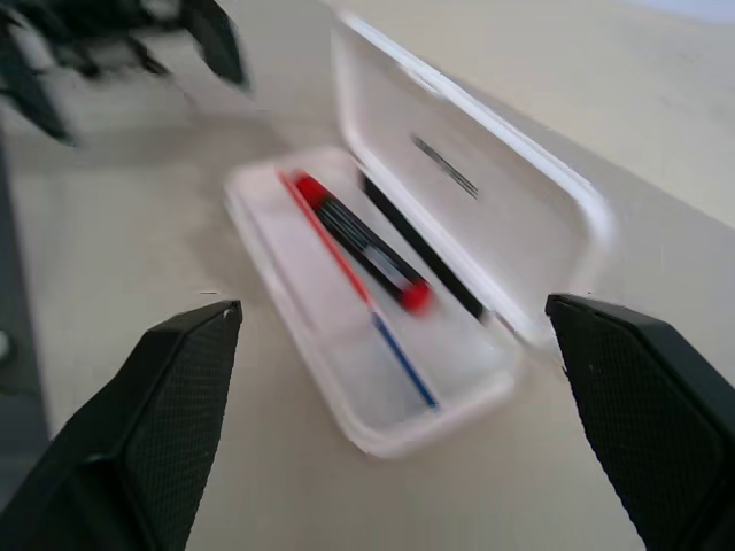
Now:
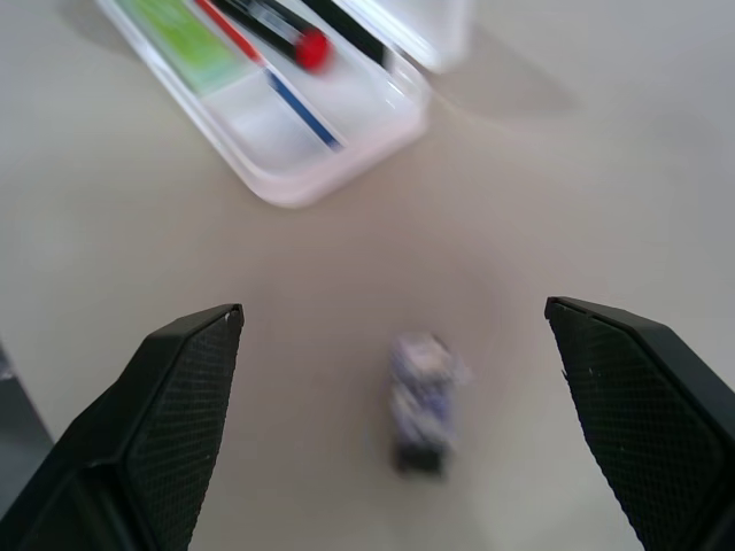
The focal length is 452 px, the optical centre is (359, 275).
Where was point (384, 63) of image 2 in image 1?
[480, 318]
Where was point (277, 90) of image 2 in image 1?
[380, 332]
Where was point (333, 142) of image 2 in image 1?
[426, 397]
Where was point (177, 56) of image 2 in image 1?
[297, 287]
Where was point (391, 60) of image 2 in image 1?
[487, 317]
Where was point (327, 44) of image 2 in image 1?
[432, 294]
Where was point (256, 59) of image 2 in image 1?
[367, 300]
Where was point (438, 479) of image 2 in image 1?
out of view
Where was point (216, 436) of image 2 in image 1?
on the gripper
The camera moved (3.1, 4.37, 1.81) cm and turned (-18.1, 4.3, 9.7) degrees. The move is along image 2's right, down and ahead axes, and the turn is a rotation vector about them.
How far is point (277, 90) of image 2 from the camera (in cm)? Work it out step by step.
In image 1: (380, 332)
Lens distortion: small
Corrected for the turn = (380, 332) rotated by (18.1, -4.3, -9.7) degrees = (343, 187)
Shift in y = 187 - 90 = 97 px
Pixels from centre = 187 - 275 = -88 px
Depth = (focal length · move down - pixels from centre · move ahead) / shift = (452 · 4.37 - (-88) · 1.81) / 97 = (1975.24 - (-159.28)) / 97 = 2134.52 / 97 = 22.0 cm
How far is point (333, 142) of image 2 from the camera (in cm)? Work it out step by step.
In image 1: (426, 397)
Lens distortion: small
Corrected for the turn = (426, 397) rotated by (18.1, -4.3, -9.7) degrees = (397, 242)
Shift in y = 242 - 142 = 100 px
Pixels from centre = 242 - 275 = -33 px
Depth = (focal length · move down - pixels from centre · move ahead) / shift = (452 · 4.37 - (-33) · 1.81) / 100 = (1975.24 - (-59.73)) / 100 = 2034.97 / 100 = 20.3 cm
